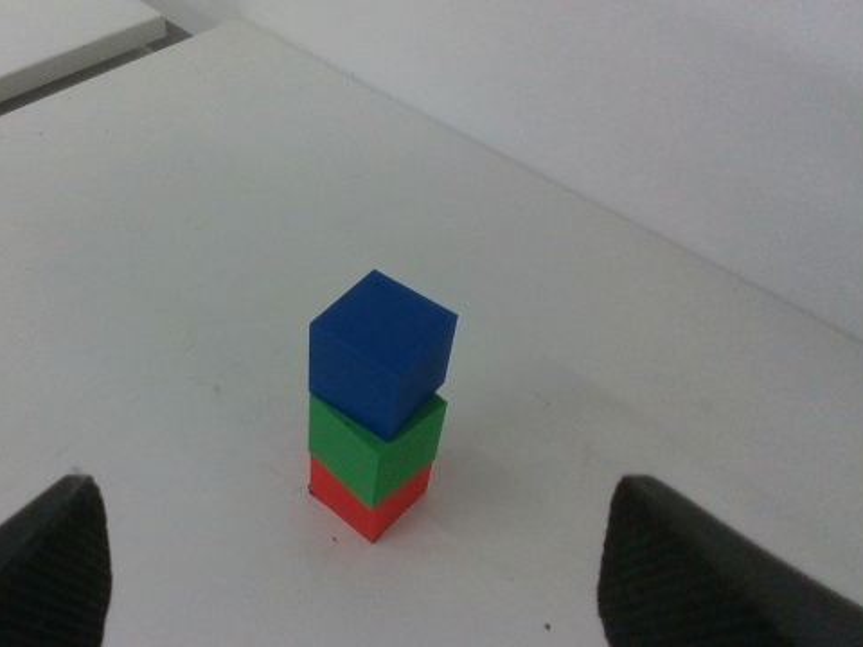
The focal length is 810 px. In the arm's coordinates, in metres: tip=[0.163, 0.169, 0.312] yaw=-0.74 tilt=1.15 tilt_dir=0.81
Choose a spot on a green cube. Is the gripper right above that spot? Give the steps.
Green cube: at (371, 464)
Where the gripper would land: below the image
Offset right in the image ≈ 0.031 m
Offset up in the image ≈ 0.178 m
Image right, in the arm's axes = (cos(yaw), sin(yaw)) = (cos(-0.74), sin(-0.74)) = (0.738, -0.674)
Image up, in the arm's axes = (-sin(yaw), cos(yaw)) = (0.674, 0.738)
Move = offset right × image right + offset up × image up = 0.031 × (0.738, -0.674) + 0.178 × (0.674, 0.738) = (0.143, 0.110) m
Target = tip + move = (0.163, 0.169) + (0.143, 0.110) = (0.306, 0.279) m
Length of the move = √(0.143² + 0.110²) = 0.180 m
Lined up (within 0.02 m)? 0.180 ≥ 0.02, so no
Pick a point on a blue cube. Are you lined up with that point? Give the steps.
Blue cube: at (382, 331)
Where the gripper would land: below the image
Offset right in the image ≈ 0.030 m
Offset up in the image ≈ 0.198 m
Image right, in the arm's axes = (cos(yaw), sin(yaw)) = (cos(-0.74), sin(-0.74)) = (0.738, -0.674)
Image up, in the arm's axes = (-sin(yaw), cos(yaw)) = (0.674, 0.738)
Move = offset right × image right + offset up × image up = 0.030 × (0.738, -0.674) + 0.198 × (0.674, 0.738) = (0.156, 0.126) m
Target = tip + move = (0.163, 0.169) + (0.156, 0.126) = (0.319, 0.295) m
Length of the move = √(0.156² + 0.126²) = 0.201 m
Lined up (within 0.02 m)? 0.201 ≥ 0.02, so no
